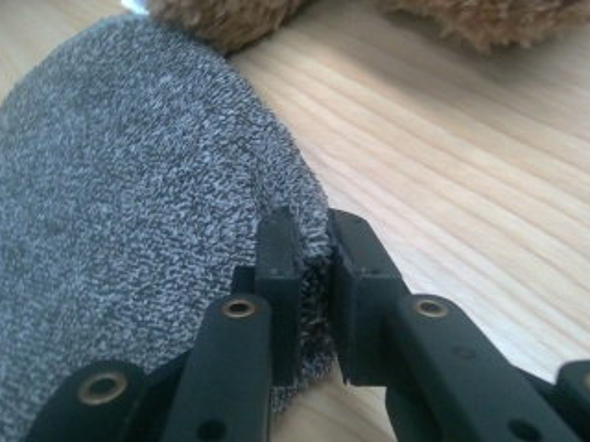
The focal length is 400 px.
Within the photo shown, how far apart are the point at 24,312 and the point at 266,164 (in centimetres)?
7.6

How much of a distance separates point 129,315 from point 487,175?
11.8cm

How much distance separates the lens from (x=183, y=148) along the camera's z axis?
0.127m

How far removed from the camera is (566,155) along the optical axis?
136 mm

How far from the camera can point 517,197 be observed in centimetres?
13.1

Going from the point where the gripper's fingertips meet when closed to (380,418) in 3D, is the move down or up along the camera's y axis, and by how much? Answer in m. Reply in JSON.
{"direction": "down", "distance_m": 0.044}

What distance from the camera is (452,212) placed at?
13.1 cm

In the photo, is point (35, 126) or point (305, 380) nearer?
point (305, 380)

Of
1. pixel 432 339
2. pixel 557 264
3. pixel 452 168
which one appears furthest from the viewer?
pixel 452 168

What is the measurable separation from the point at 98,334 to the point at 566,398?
0.302ft

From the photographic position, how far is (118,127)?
14.4 cm

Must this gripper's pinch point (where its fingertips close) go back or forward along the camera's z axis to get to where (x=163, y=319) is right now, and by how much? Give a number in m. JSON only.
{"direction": "back", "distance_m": 0.019}

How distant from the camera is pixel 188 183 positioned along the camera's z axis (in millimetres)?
117

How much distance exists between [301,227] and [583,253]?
8.6 cm

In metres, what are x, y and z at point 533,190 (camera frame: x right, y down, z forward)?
(0.076, -0.010, 0.131)

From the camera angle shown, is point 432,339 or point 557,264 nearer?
point 432,339

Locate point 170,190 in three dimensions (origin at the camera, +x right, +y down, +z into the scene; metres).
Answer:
(-0.037, -0.009, 0.118)

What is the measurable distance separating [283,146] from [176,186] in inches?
1.34

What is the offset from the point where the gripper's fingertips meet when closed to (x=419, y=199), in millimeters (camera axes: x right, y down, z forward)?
(38, -13, 22)

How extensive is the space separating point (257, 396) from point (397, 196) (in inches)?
3.88

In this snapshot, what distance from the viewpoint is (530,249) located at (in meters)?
0.122

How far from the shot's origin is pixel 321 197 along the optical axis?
0.104 metres

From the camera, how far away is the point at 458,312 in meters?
0.070

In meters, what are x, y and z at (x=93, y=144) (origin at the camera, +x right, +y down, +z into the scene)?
(-0.074, -0.028, 0.142)

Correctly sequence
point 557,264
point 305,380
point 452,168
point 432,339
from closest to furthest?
point 432,339
point 305,380
point 557,264
point 452,168

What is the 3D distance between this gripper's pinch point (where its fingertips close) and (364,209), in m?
0.032

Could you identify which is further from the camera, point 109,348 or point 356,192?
point 356,192
